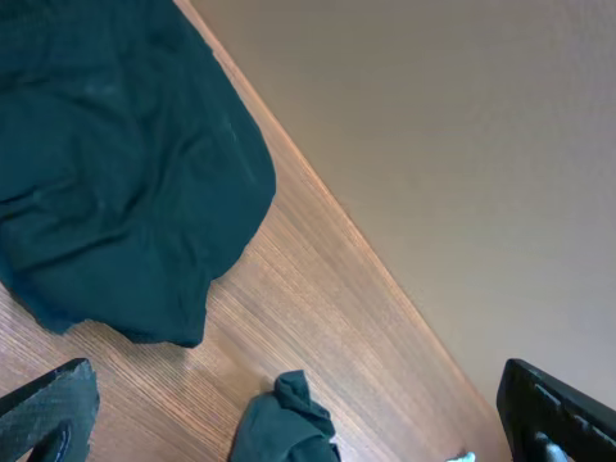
lens-to-spot at pixel (291, 392) distance - 45.9 cm
lens-to-spot at pixel (408, 312) distance - 72.7 cm
lens-to-spot at pixel (389, 334) distance - 67.7 cm
lens-to-spot at pixel (64, 107) distance - 29.2 cm
lens-to-spot at pixel (379, 316) distance - 66.9 cm
lens-to-spot at pixel (489, 195) distance - 52.5 cm
